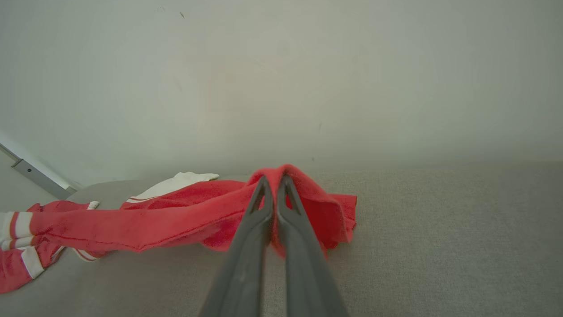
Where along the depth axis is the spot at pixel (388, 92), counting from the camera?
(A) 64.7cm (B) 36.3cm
B
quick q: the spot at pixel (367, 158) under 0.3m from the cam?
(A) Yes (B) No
B
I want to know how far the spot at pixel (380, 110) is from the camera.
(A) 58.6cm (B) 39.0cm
B
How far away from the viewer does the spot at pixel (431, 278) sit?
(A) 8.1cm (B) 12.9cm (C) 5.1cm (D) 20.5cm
D
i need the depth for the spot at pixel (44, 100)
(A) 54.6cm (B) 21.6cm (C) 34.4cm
A
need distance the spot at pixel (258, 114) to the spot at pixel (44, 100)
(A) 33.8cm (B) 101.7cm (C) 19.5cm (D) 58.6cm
D
